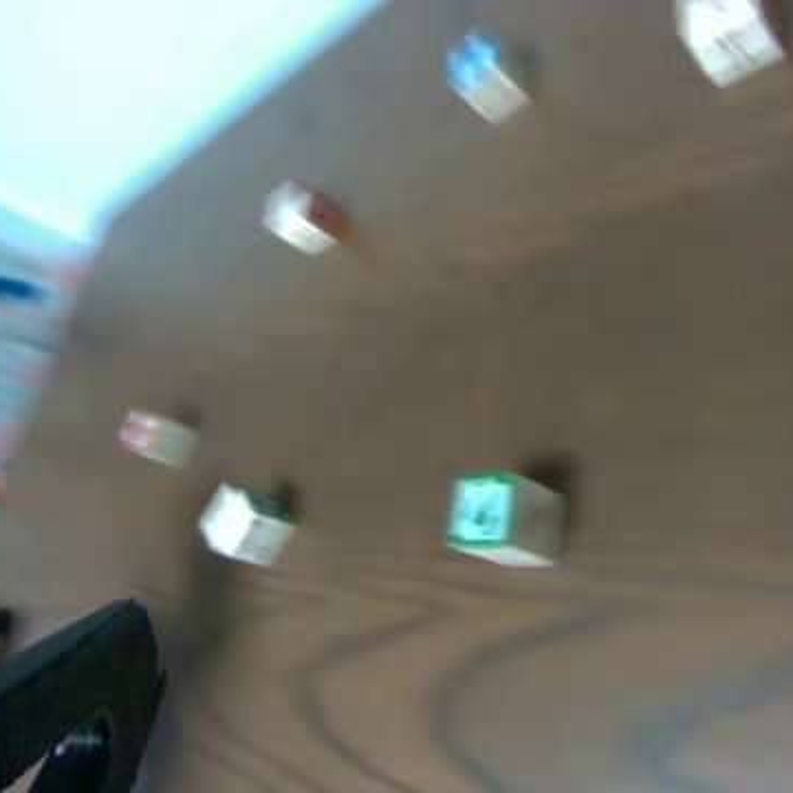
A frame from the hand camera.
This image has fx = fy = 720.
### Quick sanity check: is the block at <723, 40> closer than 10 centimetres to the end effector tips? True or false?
false

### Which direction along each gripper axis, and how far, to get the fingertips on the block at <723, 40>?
right 9.6 centimetres, up 8.2 centimetres, forward 26.6 centimetres

